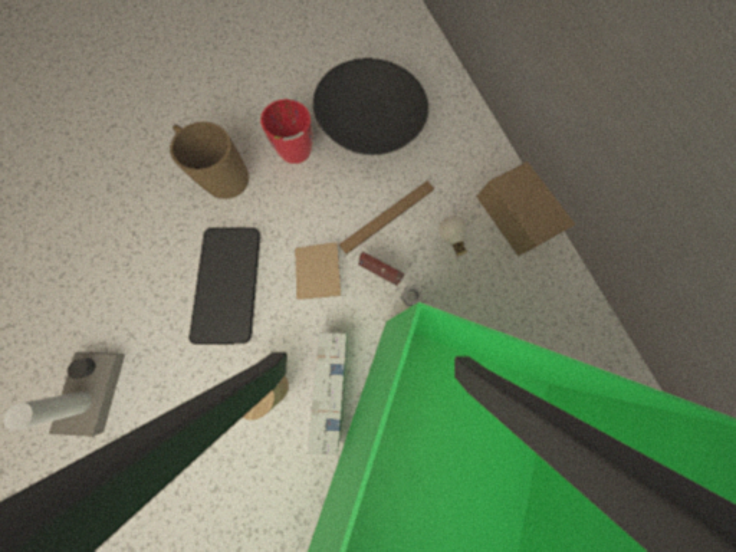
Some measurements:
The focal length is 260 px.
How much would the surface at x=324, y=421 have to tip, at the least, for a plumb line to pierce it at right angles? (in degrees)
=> 0
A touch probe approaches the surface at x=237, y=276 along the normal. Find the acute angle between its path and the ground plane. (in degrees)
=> 90
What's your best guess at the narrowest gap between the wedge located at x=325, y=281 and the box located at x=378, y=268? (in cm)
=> 3
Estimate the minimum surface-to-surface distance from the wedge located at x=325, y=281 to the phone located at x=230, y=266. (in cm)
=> 5
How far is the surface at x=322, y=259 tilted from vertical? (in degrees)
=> 79
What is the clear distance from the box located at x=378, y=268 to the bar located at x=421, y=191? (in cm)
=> 2
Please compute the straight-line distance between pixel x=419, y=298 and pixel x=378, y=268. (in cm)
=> 7
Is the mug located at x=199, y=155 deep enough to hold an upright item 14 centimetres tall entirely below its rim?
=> No
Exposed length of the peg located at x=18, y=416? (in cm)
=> 6
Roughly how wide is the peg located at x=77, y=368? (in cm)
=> 2
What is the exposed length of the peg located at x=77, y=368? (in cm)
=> 1
